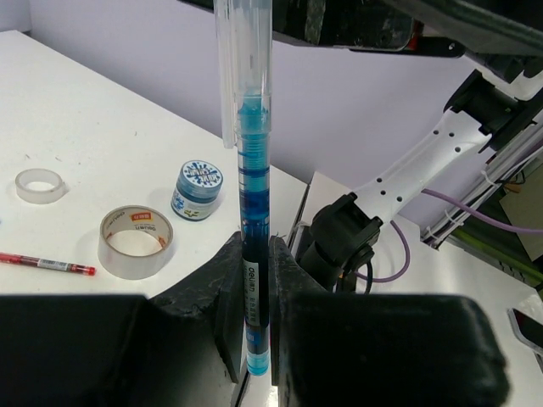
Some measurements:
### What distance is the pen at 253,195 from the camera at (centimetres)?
10.5 cm

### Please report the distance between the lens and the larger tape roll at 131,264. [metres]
0.386 m

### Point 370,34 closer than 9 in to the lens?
yes

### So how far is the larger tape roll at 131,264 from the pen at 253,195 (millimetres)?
330 mm

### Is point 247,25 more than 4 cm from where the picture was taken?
yes

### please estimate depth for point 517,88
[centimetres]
37.5 cm

